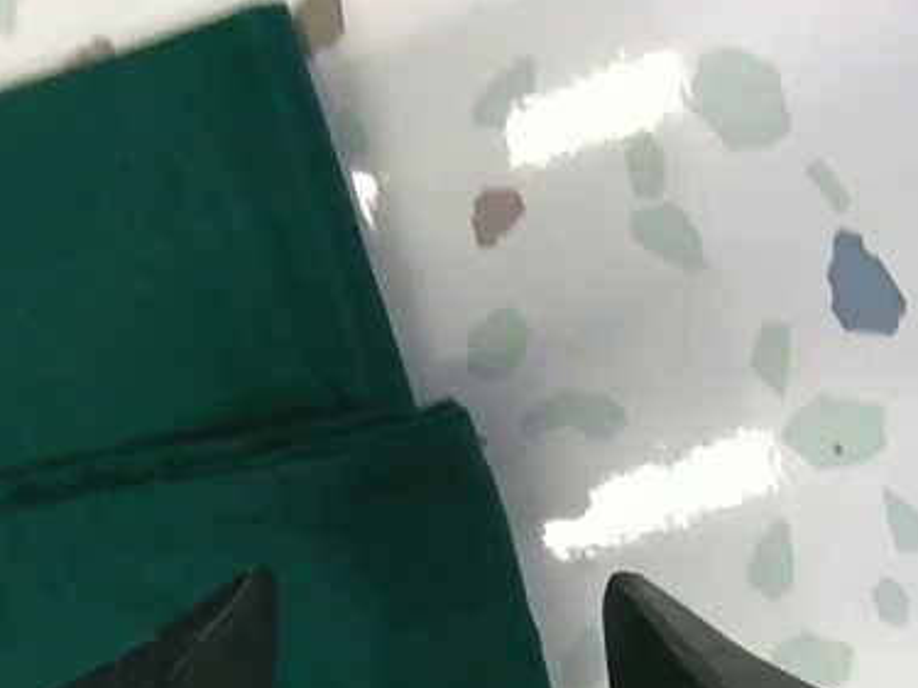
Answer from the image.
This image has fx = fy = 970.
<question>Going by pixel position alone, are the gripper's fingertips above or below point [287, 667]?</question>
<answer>In the photo, the gripper's fingertips are above point [287, 667].</answer>
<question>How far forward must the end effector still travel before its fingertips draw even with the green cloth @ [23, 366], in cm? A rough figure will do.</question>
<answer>The green cloth @ [23, 366] is 5 cm ahead.</answer>
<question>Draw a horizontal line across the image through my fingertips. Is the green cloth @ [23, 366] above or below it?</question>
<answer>In the image, the green cloth @ [23, 366] is above the fingertips.</answer>
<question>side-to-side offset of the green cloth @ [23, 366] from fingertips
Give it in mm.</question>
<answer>That's 77 mm to the left.</answer>
